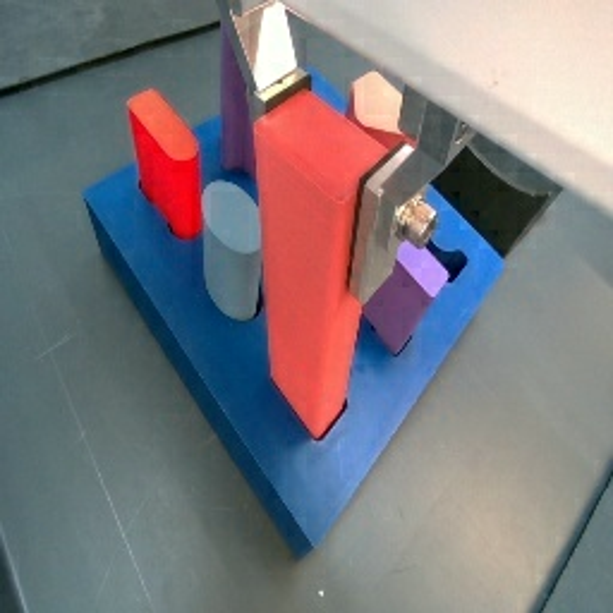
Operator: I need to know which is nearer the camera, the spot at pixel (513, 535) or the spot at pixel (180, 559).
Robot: the spot at pixel (180, 559)
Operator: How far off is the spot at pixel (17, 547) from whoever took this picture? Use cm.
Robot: 20.9 centimeters
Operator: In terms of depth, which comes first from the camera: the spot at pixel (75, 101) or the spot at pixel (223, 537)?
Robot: the spot at pixel (223, 537)
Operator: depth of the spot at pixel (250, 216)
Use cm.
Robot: 20.7 centimeters
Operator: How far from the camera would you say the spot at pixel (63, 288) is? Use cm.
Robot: 27.8 centimeters
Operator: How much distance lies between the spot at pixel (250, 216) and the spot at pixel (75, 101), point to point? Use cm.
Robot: 26.9 centimeters
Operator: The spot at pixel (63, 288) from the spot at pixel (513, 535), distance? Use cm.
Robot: 35.3 centimeters
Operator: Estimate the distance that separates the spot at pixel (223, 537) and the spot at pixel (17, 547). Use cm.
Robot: 11.4 centimeters
